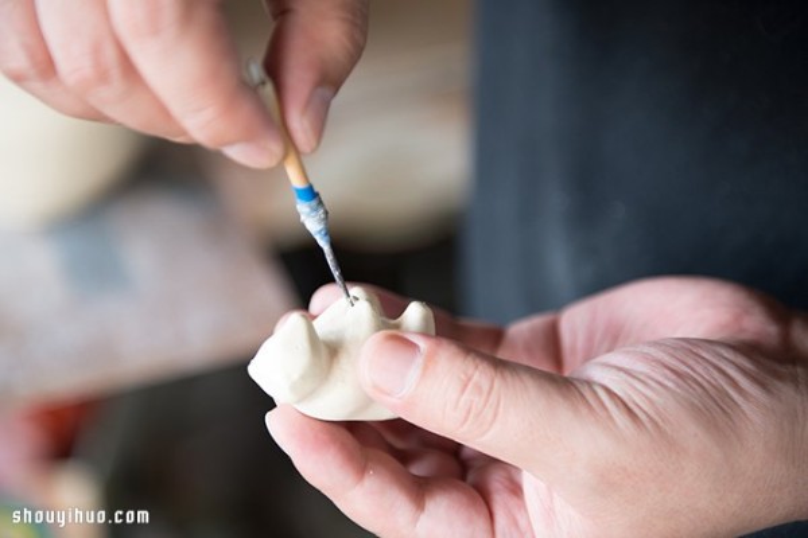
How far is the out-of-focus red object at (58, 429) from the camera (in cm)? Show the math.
Edge pixels: (27, 414), (92, 414)
Physical size ≈ 3.1 cm
Size in the image = 92 - 27 = 65 px
Focal length ≈ 1300 px
Distance = focal length * physical size / size in the image = 1300 * 3.1 / 65 = 62.0 cm
